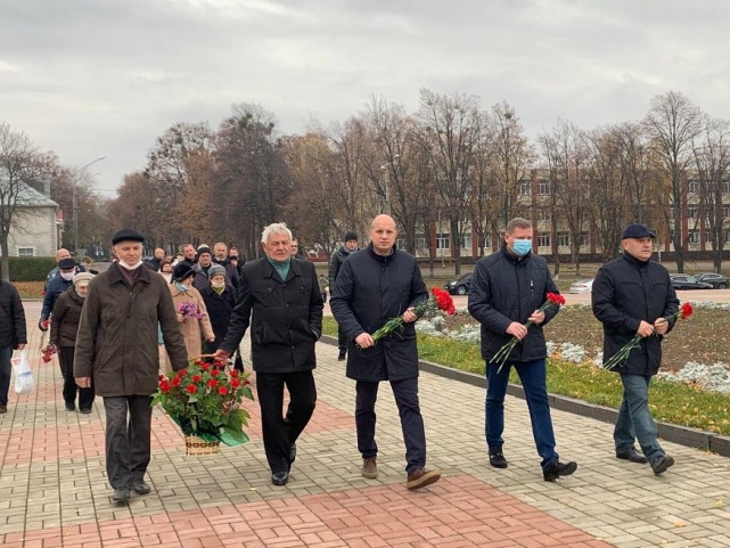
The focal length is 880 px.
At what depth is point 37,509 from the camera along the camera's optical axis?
6252 mm

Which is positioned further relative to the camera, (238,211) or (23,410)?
(238,211)

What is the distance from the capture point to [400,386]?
6.59 m

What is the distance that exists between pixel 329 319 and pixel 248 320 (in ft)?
55.3

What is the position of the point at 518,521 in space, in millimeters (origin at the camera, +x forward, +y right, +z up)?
(5634, 984, -1581)

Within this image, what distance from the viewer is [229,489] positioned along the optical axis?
21.9 ft

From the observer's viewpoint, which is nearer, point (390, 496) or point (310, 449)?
point (390, 496)

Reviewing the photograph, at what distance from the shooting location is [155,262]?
76.0ft

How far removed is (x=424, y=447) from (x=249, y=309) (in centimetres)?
172

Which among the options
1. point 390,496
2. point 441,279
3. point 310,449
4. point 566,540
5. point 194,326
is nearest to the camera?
point 566,540

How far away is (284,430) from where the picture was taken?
22.4 ft

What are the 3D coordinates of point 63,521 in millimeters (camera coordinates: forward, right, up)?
(5925, -2005, -1642)

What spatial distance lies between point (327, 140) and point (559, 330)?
170ft

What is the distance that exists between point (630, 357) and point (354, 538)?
2.78 metres

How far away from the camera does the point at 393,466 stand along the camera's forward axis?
729cm

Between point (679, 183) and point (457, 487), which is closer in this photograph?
point (457, 487)

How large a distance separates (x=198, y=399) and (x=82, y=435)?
3.31m

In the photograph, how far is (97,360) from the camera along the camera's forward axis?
645cm

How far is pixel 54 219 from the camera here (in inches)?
2964

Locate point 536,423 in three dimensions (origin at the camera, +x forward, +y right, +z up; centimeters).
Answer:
(672, 131, -114)

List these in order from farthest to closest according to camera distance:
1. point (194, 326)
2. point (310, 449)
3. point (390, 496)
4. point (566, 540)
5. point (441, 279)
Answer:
1. point (441, 279)
2. point (194, 326)
3. point (310, 449)
4. point (390, 496)
5. point (566, 540)

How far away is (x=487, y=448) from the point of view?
7.79m

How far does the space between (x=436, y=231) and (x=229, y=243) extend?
18.6m
